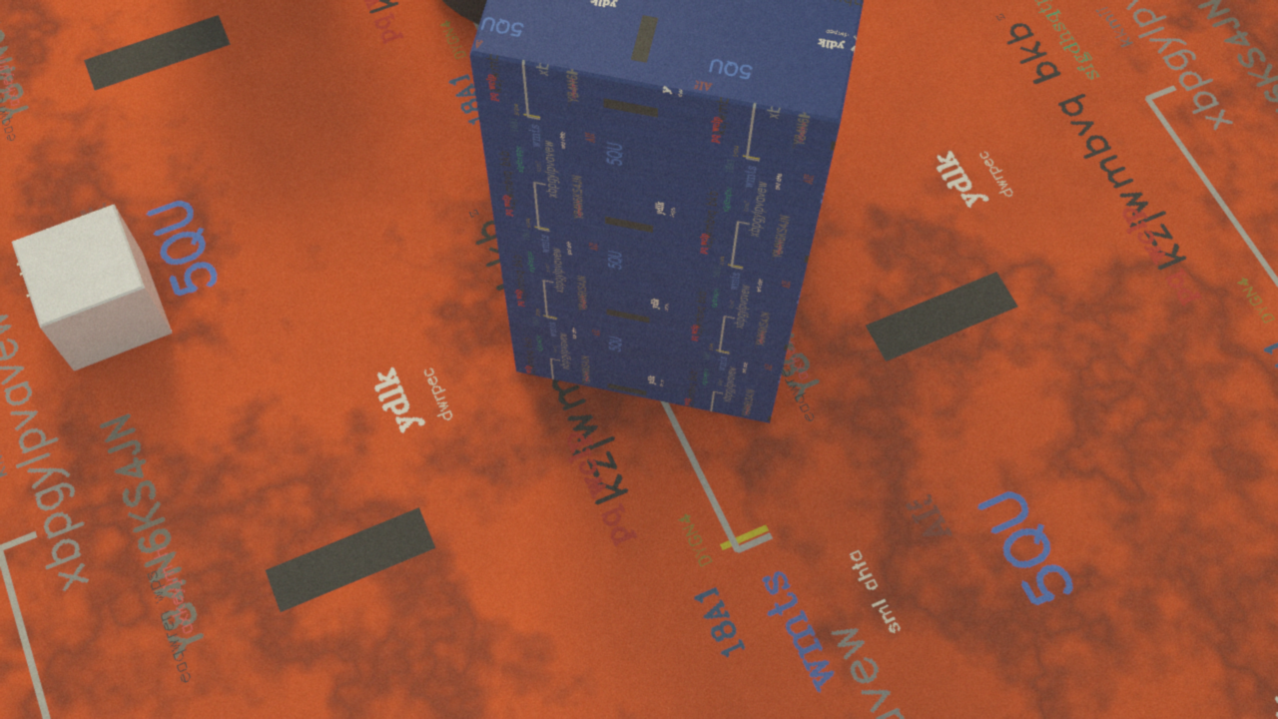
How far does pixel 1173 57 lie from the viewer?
0.593 meters

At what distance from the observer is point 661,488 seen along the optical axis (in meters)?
0.514

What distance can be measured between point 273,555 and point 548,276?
0.137 metres

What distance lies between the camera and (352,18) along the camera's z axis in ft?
1.955

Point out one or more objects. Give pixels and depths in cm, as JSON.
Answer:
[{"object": "cube", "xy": [91, 288], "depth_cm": 50.3}]

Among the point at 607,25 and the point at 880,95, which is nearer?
the point at 607,25

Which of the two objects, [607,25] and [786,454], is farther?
[786,454]

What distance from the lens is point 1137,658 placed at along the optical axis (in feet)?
1.610

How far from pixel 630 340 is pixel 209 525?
0.511 ft

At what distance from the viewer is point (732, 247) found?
42.0 centimetres

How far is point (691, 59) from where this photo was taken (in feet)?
1.193

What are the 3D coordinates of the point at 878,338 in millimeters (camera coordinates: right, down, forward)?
(86, -8, 539)

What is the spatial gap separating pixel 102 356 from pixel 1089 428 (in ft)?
1.136

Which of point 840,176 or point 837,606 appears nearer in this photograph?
point 837,606

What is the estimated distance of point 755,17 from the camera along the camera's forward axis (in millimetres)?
369

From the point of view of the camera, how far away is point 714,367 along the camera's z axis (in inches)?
19.40

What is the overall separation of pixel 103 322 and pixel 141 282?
0.068ft

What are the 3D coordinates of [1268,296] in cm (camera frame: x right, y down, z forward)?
(22.9, -2.3, 54.8)
